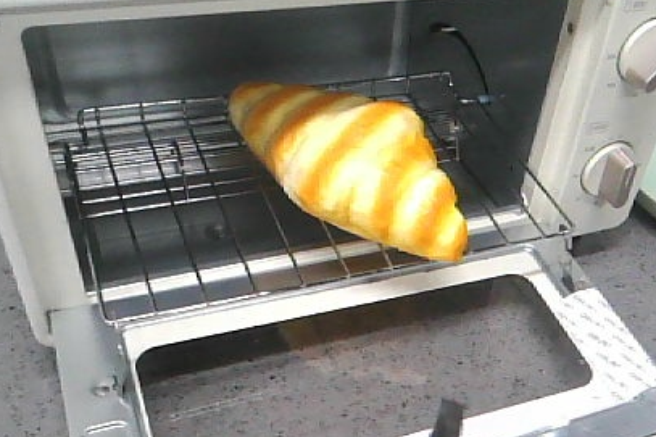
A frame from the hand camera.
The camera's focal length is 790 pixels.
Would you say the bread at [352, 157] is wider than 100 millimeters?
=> no
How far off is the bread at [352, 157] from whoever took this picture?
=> about 0.384 meters
